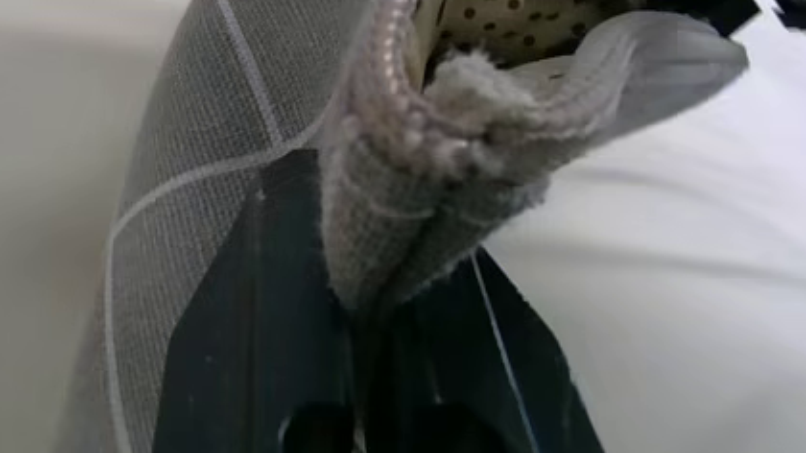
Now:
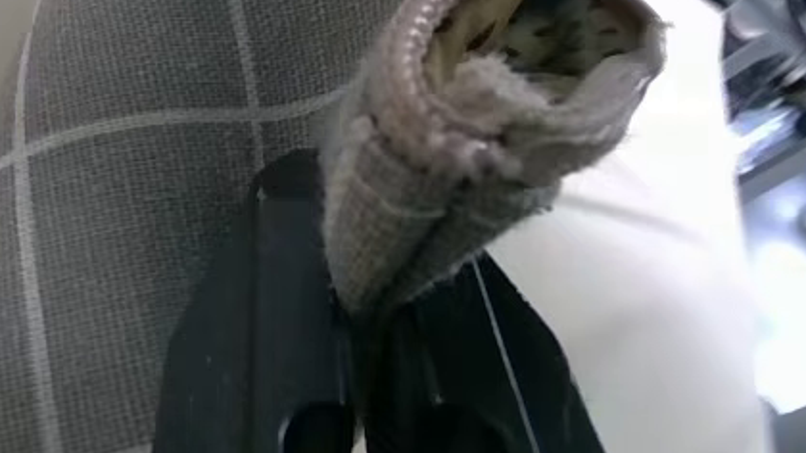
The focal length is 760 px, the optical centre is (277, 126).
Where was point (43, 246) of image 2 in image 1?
moved
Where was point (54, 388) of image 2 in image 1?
moved
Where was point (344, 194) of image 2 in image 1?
on the gripper
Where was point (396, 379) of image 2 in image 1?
on the gripper
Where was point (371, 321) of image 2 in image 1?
on the gripper
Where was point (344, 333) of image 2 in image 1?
on the gripper
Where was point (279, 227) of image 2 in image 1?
on the gripper
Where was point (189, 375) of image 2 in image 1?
on the gripper
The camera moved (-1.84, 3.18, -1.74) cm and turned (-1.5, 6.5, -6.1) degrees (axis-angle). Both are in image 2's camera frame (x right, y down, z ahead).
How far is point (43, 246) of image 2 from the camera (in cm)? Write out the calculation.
Same point in image 1: it moved, so can't triangulate
Estimated depth ≈ 9.4 cm
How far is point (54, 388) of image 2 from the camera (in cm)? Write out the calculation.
Same point in image 1: it moved, so can't triangulate
Estimated depth ≈ 8.8 cm
